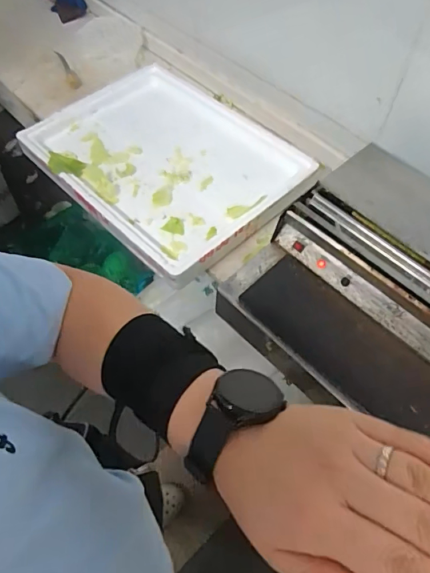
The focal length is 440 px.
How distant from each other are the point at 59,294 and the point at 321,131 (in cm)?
90.5

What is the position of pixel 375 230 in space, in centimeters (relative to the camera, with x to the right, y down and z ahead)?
(27.7, -9.7, 75.1)

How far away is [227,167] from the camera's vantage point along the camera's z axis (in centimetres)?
101.7

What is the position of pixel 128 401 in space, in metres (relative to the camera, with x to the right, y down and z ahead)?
(-0.067, 0.089, 0.336)

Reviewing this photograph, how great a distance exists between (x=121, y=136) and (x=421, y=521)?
3.462 feet

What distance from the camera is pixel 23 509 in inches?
9.84

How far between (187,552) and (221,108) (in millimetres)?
1246

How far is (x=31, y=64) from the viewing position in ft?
4.338

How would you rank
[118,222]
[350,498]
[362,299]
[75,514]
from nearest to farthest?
[350,498] < [75,514] < [362,299] < [118,222]

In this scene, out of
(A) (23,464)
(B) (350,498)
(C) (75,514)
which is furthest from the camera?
(C) (75,514)

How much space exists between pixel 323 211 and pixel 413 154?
14.07 inches

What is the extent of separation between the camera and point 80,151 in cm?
107.2

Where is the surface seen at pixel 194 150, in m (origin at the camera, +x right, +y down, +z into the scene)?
(-0.049, -0.327, 1.045)

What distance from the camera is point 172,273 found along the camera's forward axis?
32.71 inches

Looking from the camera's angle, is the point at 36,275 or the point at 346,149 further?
the point at 346,149

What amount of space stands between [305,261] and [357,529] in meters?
0.606

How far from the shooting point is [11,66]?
132.0cm

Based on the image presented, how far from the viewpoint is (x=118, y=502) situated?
0.391m

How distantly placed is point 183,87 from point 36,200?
127.3cm

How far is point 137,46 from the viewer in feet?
4.249

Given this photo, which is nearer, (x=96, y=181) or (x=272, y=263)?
(x=272, y=263)

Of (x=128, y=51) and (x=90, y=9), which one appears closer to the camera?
(x=128, y=51)

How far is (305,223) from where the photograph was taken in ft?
2.475
